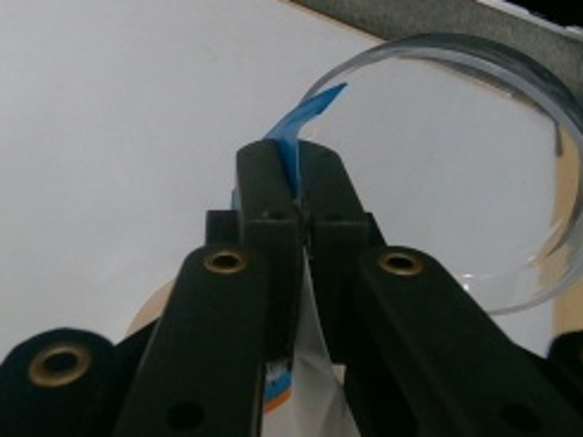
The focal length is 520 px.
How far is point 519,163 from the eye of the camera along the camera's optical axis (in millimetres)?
362

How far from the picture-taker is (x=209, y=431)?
5.0 cm

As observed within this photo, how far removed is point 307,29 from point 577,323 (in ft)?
0.824

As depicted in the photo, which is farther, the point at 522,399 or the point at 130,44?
the point at 130,44

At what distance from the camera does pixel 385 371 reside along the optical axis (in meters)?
0.072

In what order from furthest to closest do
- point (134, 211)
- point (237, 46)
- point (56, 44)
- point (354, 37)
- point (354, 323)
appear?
1. point (354, 37)
2. point (237, 46)
3. point (56, 44)
4. point (134, 211)
5. point (354, 323)

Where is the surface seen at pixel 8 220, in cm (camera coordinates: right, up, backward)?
(-13.9, -0.1, -24.3)

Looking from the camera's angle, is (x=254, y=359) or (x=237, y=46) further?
(x=237, y=46)

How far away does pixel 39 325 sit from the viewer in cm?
22.9

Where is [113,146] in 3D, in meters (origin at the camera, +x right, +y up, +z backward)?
(-0.098, 0.039, -0.275)

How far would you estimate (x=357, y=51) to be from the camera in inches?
14.23

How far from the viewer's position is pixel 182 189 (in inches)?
10.94

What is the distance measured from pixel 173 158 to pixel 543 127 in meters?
0.268

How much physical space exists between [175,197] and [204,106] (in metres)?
0.063

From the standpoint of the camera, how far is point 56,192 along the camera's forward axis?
25.6 cm

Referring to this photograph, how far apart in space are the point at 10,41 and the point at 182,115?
4.26 inches

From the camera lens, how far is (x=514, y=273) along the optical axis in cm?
14.2
